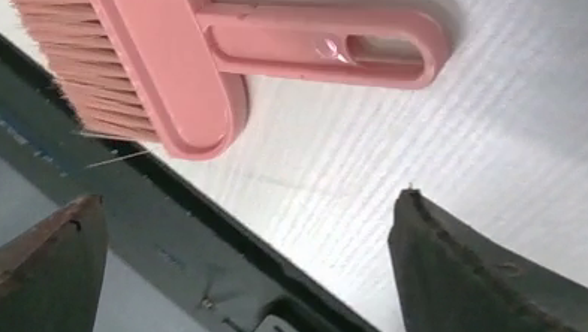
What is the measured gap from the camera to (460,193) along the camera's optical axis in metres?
0.21

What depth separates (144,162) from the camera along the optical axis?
33.9 cm

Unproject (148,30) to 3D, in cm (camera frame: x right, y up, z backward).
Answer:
(-5.3, 4.9, -22.8)

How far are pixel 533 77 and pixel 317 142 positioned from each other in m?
0.09

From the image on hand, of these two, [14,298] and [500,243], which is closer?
[14,298]

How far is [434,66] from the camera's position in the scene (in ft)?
0.56

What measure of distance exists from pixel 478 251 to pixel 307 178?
14.1 cm

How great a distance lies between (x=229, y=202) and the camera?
299mm

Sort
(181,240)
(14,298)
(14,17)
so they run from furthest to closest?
(181,240), (14,17), (14,298)

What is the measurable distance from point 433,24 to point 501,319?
0.10 meters

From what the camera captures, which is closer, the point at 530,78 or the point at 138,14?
the point at 530,78

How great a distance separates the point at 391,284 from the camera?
0.878ft

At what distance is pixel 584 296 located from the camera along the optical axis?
95mm

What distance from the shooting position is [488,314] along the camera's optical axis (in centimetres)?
8.9

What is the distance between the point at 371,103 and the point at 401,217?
0.07m

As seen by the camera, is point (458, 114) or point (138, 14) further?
point (138, 14)

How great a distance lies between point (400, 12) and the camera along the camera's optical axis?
0.553ft

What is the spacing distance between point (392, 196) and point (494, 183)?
4.1cm

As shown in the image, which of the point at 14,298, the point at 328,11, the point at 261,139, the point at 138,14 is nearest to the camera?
the point at 14,298

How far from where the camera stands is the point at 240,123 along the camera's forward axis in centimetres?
24.2

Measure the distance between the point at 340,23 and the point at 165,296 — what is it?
0.33m

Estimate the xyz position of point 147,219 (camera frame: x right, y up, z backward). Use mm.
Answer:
(-87, -30, -377)

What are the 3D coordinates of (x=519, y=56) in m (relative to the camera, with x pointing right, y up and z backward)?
(0.055, 0.027, -0.160)
